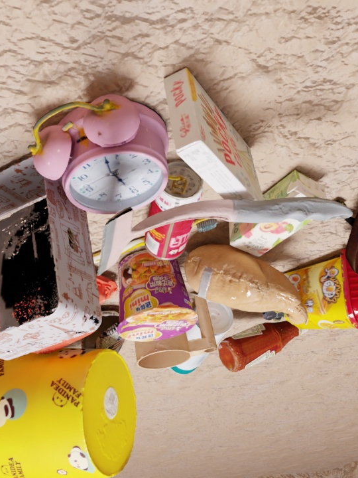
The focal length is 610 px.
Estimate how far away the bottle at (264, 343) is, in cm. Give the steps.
Edge pixels: (220, 360), (297, 327)
Physical span parallel to the image plane ≈ 14.7 cm
Span in pixels = sqrt((297 - 220)^2 + (360 - 327)^2) = 84 px
Depth = focal length * physical span / span in pixels = 610 * 14.7 / 84 = 106.8 cm
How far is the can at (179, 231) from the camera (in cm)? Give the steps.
Edge pixels: (183, 161), (160, 258)
Physical span parallel to the image plane ≈ 11.5 cm
Span in pixels = sqrt((183 - 160)^2 + (258 - 161)^2) = 100 px
Depth = focal length * physical span / span in pixels = 610 * 11.5 / 100 = 70.2 cm
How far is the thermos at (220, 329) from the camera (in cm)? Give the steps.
Edge pixels: (225, 305), (178, 373)
Physical span parallel to the image plane ≈ 14.5 cm
Span in pixels = sqrt((225 - 178)^2 + (373 - 305)^2) = 83 px
Depth = focal length * physical span / span in pixels = 610 * 14.5 / 83 = 106.6 cm
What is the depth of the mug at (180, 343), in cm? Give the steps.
Edge pixels: (135, 350), (211, 321)
Physical span parallel to the image plane ≈ 12.6 cm
Span in pixels = sqrt((211 - 135)^2 + (350 - 321)^2) = 81 px
Depth = focal length * physical span / span in pixels = 610 * 12.6 / 81 = 94.9 cm
